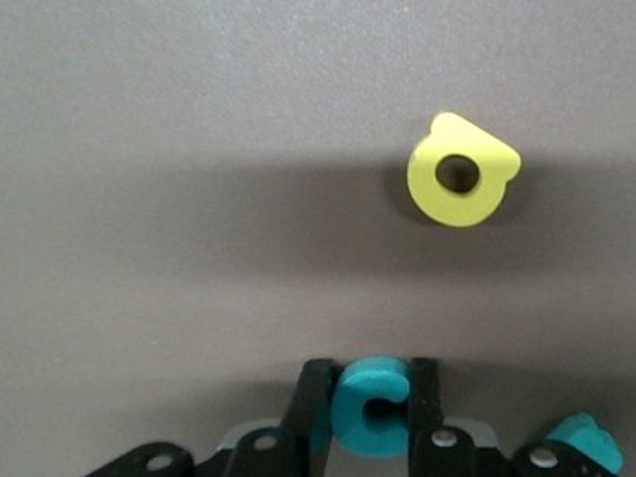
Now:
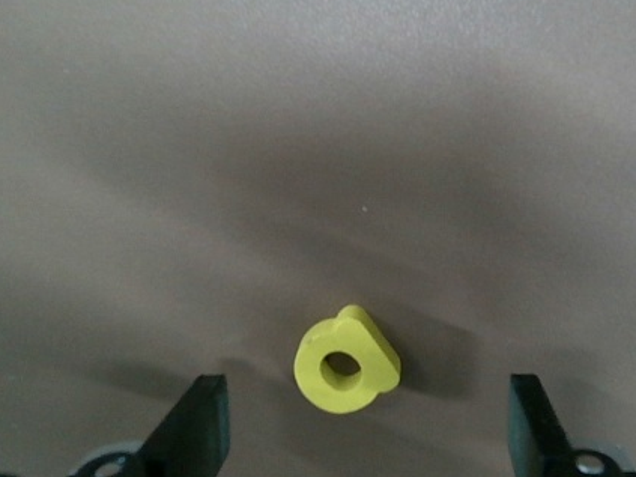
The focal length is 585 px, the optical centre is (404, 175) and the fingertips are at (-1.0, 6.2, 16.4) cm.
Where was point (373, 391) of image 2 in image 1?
[501, 183]
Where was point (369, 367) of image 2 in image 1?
[484, 158]
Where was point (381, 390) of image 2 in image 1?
[507, 179]
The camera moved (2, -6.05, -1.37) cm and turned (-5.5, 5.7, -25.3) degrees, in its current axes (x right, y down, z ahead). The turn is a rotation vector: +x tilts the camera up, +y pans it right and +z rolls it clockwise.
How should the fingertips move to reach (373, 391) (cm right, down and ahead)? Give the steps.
In image 1: (501, 183)
Lens distortion: small
Corrected for the turn = (501, 183) rotated by (5.5, -5.7, 25.3) degrees = (443, 156)
Disparity in y = 156 − 391 = -235 px
Pixels from centre = 156 − 175 = -19 px
Depth = (focal length × move down − pixels from centre × move ahead) / disparity = (585 × (-6.05) − (-19) × (-1.37)) / (-235) = (-3539.25 − 26.03) / (-235) = -3565.28 / (-235) = 15.2 cm
Right of the camera = (x − centre x) × depth / focal length = (373 − 404) × 15.2 / 585 = -0.8 cm
Down from the camera = (y − centre y) × depth / focal length = (391 − 175) × 15.2 / 585 = 5.6 cm
From the fingertips = (right, down, depth) − fingertips = (-0.8, 5.6, 15.2) − (-1.0, 6.2, 16.4) = (0.2, -0.6, -1.2) cm
Would the fingertips close on that exact spot? yes
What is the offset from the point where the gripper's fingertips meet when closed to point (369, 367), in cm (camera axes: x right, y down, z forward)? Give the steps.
In image 1: (484, 158)
Lens distortion: small
Corrected for the turn = (484, 158) rotated by (5.5, -5.7, 25.3) degrees = (439, 127)
Disparity in y = 127 − 367 = -240 px
Pixels from centre = 127 − 175 = -48 px
Depth = (focal length × move down − pixels from centre × move ahead) / disparity = (585 × (-6.05) − (-48) × (-1.37)) / (-240) = (-3539.25 − 65.76) / (-240) = -3605.01 / (-240) = 15.0 cm
Right of the camera = (x − centre x) × depth / focal length = (369 − 404) × 15.0 / 585 = -0.9 cm
Down from the camera = (y − centre y) × depth / focal length = (367 − 175) × 15.0 / 585 = 4.9 cm
From the fingertips = (right, down, depth) − fingertips = (-0.9, 4.9, 15.0) − (-1.0, 6.2, 16.4) = (0.1, -1.3, -1.4) cm
Would the fingertips close on that exact spot? maybe
